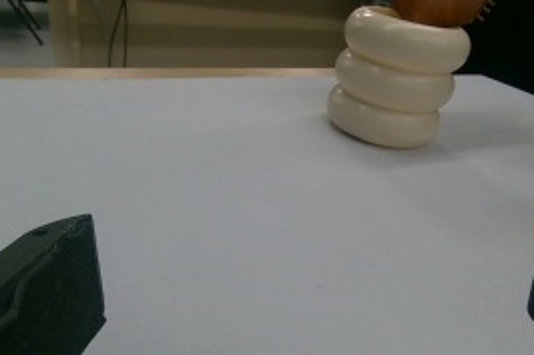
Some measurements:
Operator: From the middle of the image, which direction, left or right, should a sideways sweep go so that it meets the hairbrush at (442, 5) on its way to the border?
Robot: Right.
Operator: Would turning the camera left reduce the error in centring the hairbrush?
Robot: No.
